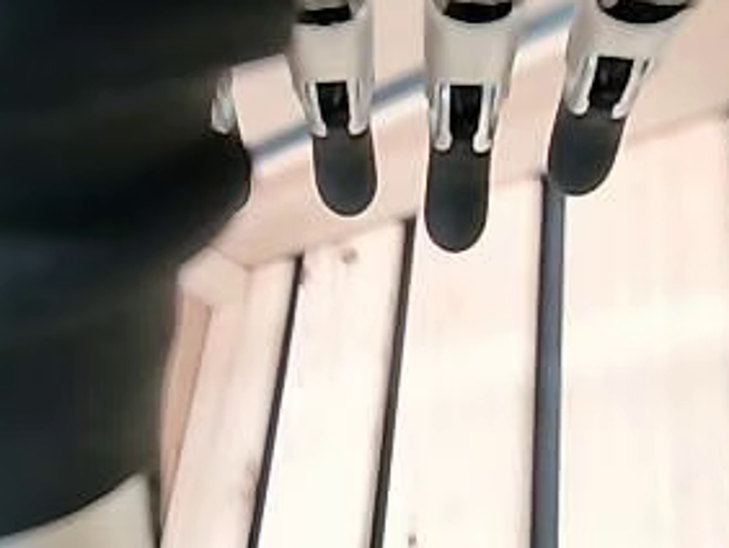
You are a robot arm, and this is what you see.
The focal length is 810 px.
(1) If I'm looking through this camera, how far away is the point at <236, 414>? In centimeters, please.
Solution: 38.1cm.
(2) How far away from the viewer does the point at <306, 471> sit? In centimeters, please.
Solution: 33.6cm.
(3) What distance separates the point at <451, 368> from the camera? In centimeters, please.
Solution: 31.4cm.
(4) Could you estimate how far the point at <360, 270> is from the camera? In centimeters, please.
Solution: 37.2cm.
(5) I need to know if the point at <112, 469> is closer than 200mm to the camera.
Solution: Yes.
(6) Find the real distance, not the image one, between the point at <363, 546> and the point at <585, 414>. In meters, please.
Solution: 0.098m.
